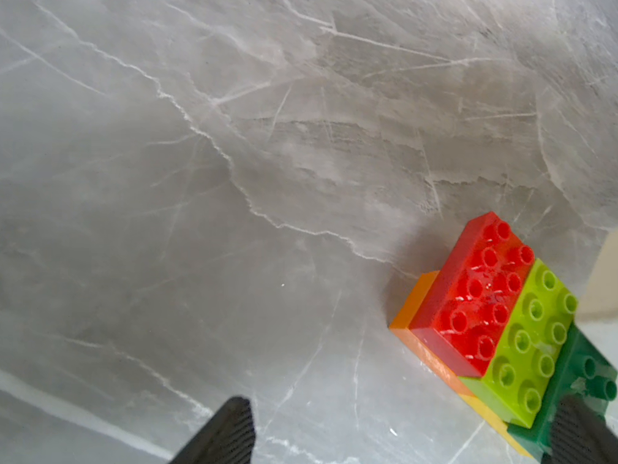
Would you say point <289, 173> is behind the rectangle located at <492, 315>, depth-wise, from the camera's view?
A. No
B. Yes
B

